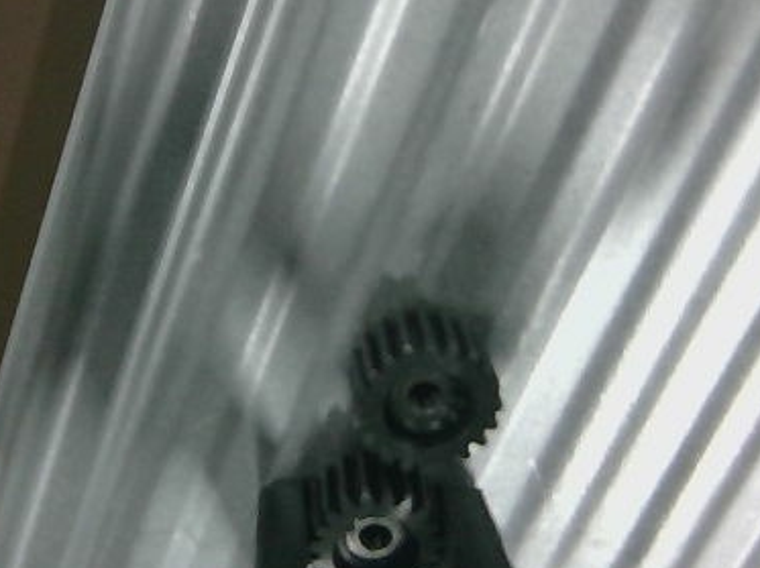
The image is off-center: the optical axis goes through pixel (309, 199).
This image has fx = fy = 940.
Operator: With the camera at the origin and axes x right, y down, z forward, what are the coordinates of the small dark bearing gear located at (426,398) in cm?
Robot: (1.7, 2.9, 13.8)
